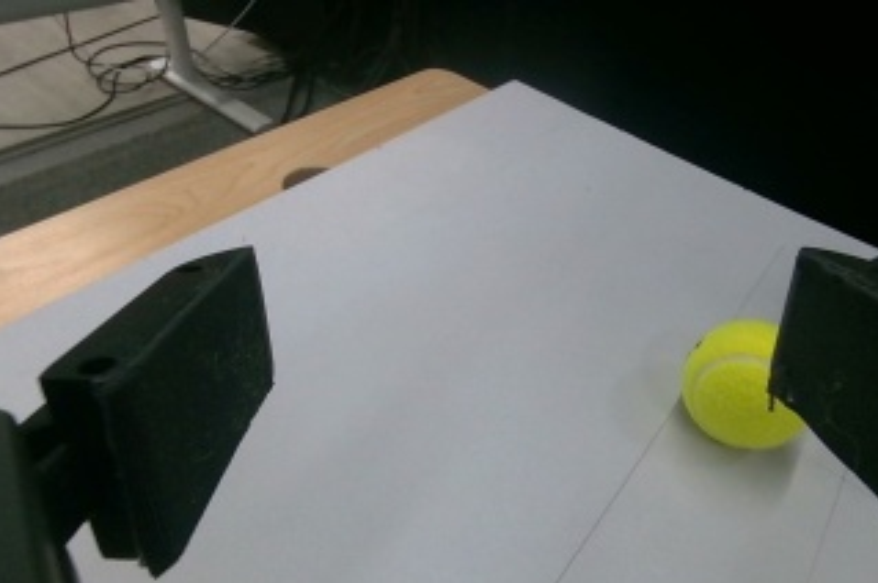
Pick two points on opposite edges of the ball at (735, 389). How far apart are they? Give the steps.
Real size ≈ 6.3 cm
Endpoints: (719, 326), (751, 448)
Size in the image = √((751 − 719)² + (448 − 326)²) = 126 px
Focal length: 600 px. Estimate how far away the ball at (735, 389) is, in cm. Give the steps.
Distance from the camera = focal length × real size ÷ size in the image = 600 × 6.3 ÷ 126 = 30.0 cm
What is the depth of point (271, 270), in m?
0.367
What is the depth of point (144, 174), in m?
1.500
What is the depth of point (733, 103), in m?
1.112
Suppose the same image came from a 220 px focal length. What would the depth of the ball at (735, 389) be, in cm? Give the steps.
Distance from the camera = focal length × real size ÷ size in the image = 220 × 6.3 ÷ 126 = 11.0 cm
